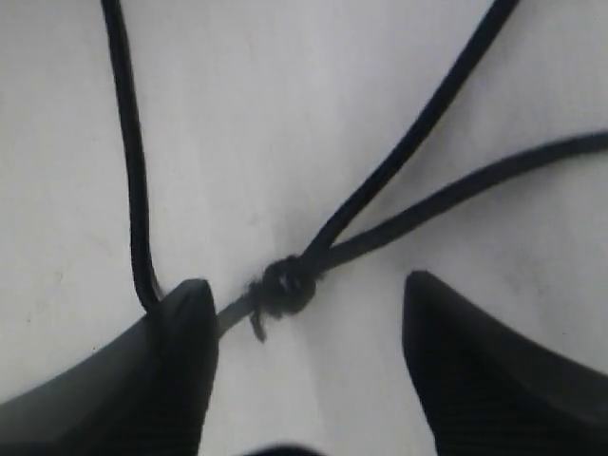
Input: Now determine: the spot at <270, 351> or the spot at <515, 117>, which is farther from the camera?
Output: the spot at <270, 351>
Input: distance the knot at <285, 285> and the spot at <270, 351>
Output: 0.037 meters
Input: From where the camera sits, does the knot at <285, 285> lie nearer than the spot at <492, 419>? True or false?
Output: false
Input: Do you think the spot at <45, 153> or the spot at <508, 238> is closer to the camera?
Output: the spot at <508, 238>
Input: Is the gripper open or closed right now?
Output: The gripper is open, with a clear gap between its two fingers.
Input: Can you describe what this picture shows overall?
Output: A dark cord lies across a pale, plain surface, with a knot tied in it near the middle of the view. Several strands run off from there toward the edges. Two dark, blurry gripper fingers reach in from the bottom corners.
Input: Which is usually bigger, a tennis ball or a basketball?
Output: A basketball is much bigger than a tennis ball.
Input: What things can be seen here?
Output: A knotted dark cord, a pale surface and two gripper fingers.
